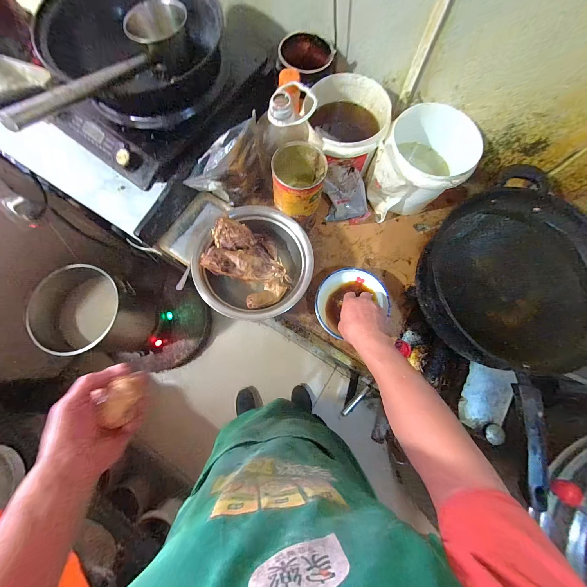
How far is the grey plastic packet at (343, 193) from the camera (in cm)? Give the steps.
Edge pixels: (345, 164), (345, 220)
Physical span: about 13.4 cm
Span in pixels = 220 - 164 = 56 px
Focal length: about 260 px
Distance = focal length * physical span / span in pixels = 260 * 13.4 / 56 = 62.2 cm
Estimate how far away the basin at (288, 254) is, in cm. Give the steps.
Edge pixels: (190, 264), (314, 264)
Physical span: about 26.9 cm
Span in pixels = 314 - 190 = 124 px
Distance = focal length * physical span / span in pixels = 260 * 26.9 / 124 = 56.4 cm
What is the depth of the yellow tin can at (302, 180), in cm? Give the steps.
Edge pixels: (298, 141), (298, 218)
Physical span: about 15.6 cm
Span in pixels = 218 - 141 = 77 px
Distance = focal length * physical span / span in pixels = 260 * 15.6 / 77 = 52.7 cm
